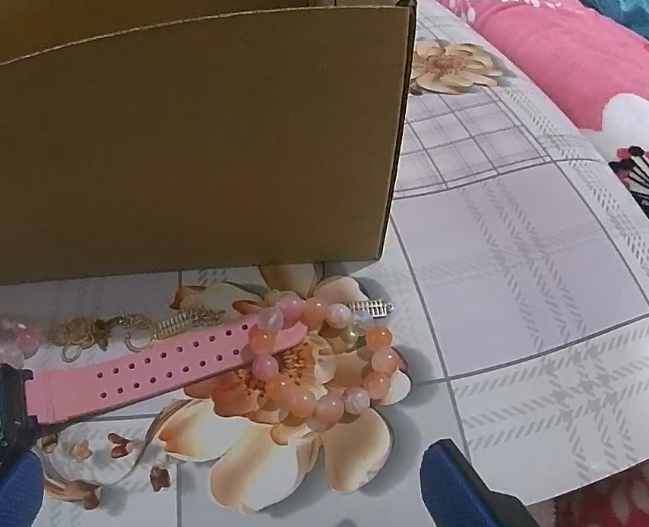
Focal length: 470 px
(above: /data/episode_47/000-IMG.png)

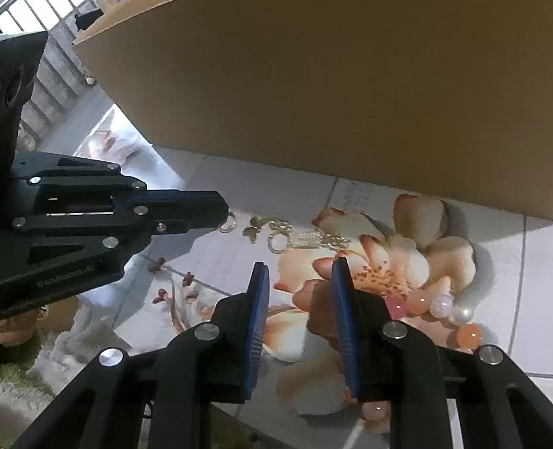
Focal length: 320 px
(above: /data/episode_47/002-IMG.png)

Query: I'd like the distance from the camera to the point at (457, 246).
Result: It's roughly 13 centimetres from the lens.
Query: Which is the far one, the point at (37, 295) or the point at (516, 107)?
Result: The point at (37, 295), I'd say.
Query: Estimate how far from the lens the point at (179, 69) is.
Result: About 14 centimetres from the camera.
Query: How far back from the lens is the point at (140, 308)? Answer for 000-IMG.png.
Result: About 20 centimetres.
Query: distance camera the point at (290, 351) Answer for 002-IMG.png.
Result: Maybe 13 centimetres.
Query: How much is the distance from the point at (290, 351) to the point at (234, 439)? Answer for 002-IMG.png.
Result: 5 centimetres or so.
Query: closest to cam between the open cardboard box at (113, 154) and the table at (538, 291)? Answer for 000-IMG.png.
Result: The open cardboard box is in front.
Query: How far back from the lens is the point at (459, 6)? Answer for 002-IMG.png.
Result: 6 centimetres.
